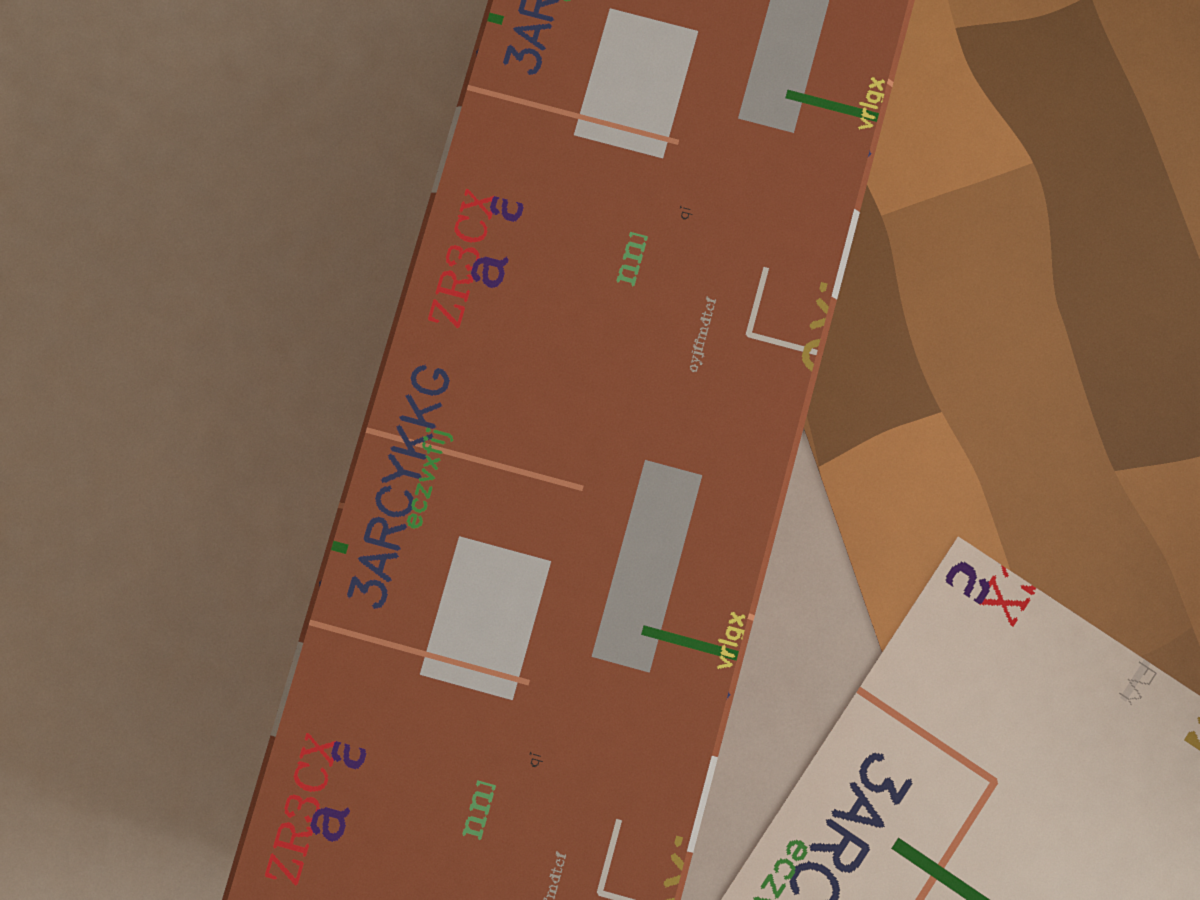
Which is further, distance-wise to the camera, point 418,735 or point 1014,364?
point 1014,364

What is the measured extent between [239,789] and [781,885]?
112 mm

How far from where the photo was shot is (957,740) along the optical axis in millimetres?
387

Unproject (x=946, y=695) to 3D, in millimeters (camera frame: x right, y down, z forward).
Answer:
(71, 50, 388)

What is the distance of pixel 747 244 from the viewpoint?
240mm

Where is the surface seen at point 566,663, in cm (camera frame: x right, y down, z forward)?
(-0.4, 2.6, 23.2)

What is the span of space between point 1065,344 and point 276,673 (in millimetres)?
178

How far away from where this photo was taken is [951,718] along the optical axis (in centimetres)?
38.8

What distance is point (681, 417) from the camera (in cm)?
23.6

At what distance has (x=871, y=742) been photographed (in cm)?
38.7

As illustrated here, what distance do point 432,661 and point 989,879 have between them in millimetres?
191

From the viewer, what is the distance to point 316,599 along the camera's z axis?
23.3cm

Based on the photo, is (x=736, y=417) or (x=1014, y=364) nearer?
(x=736, y=417)

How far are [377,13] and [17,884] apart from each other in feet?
0.649

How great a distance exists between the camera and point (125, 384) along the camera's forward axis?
1.313ft

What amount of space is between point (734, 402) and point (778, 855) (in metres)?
0.173

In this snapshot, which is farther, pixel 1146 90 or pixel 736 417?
pixel 1146 90

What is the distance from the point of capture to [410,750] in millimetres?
230

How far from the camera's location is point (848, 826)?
38.5 cm

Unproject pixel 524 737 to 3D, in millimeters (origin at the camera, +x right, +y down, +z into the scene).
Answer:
(-9, 35, 230)

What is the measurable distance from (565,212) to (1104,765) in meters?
0.204
